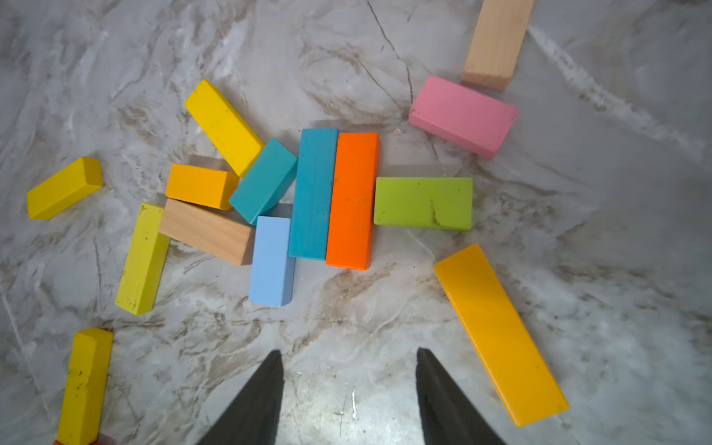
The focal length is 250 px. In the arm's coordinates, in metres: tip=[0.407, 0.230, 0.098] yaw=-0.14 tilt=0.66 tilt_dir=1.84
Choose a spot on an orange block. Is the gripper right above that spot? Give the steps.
Orange block: pixel (352, 200)
Where the gripper would land: (387, 316)
Offset right in the picture ≈ -0.021 m
Offset up in the picture ≈ 0.074 m
Picture right, in the arm's axes = (cos(yaw), sin(yaw)) = (cos(-0.14), sin(-0.14)) = (0.990, -0.140)
Picture up, in the arm's axes = (-sin(yaw), cos(yaw)) = (0.140, 0.990)
Move = offset right × picture right + offset up × picture up = -0.021 × (0.990, -0.140) + 0.074 × (0.140, 0.990) = (-0.010, 0.076) m
New position = tip + move = (0.407, 0.230) + (-0.010, 0.076) = (0.397, 0.306) m
Length of the move = √((-0.010)² + 0.076²) = 0.077 m
Lined up (within 0.02 m)? 0.077 ≥ 0.02, so no
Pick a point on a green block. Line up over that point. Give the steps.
Green block: pixel (423, 204)
Where the gripper would land: (387, 316)
Offset right in the picture ≈ 0.027 m
Offset up in the picture ≈ 0.069 m
Picture right, in the arm's axes = (cos(yaw), sin(yaw)) = (cos(-0.14), sin(-0.14)) = (0.990, -0.140)
Picture up, in the arm's axes = (-sin(yaw), cos(yaw)) = (0.140, 0.990)
Move = offset right × picture right + offset up × picture up = 0.027 × (0.990, -0.140) + 0.069 × (0.140, 0.990) = (0.036, 0.065) m
New position = tip + move = (0.407, 0.230) + (0.036, 0.065) = (0.443, 0.295) m
Length of the move = √(0.036² + 0.065²) = 0.074 m
Lined up before moving (within 0.02 m)? 0.074 ≥ 0.02, so no
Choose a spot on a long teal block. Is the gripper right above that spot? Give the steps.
Long teal block: pixel (313, 193)
Where the gripper would land: (387, 316)
Offset right in the picture ≈ -0.050 m
Offset up in the picture ≈ 0.080 m
Picture right, in the arm's axes = (cos(yaw), sin(yaw)) = (cos(-0.14), sin(-0.14)) = (0.990, -0.140)
Picture up, in the arm's axes = (-sin(yaw), cos(yaw)) = (0.140, 0.990)
Move = offset right × picture right + offset up × picture up = -0.050 × (0.990, -0.140) + 0.080 × (0.140, 0.990) = (-0.038, 0.086) m
New position = tip + move = (0.407, 0.230) + (-0.038, 0.086) = (0.369, 0.316) m
Length of the move = √((-0.038)² + 0.086²) = 0.094 m
Lined up (within 0.02 m)? 0.094 ≥ 0.02, so no
